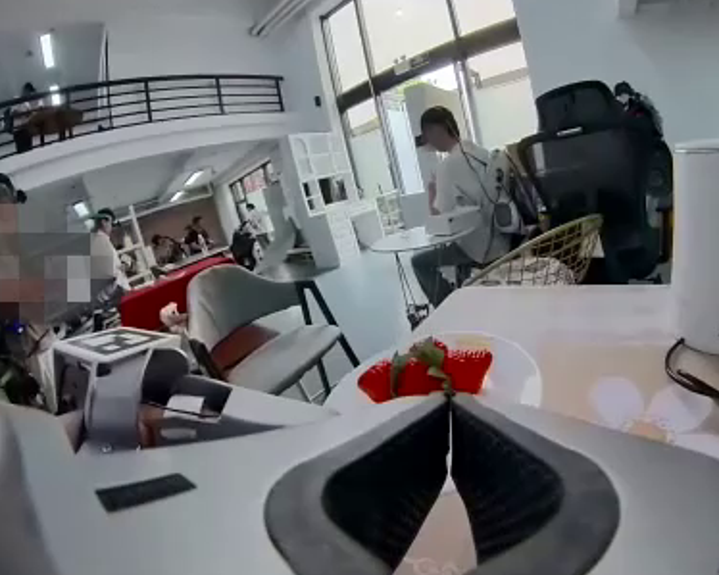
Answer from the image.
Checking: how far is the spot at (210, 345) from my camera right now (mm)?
1087 mm
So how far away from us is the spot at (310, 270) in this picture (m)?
4.477 m
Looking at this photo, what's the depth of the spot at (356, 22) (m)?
3.983 m
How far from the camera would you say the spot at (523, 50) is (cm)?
238.4 cm
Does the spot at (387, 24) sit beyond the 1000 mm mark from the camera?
yes
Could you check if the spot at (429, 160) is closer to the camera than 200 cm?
no
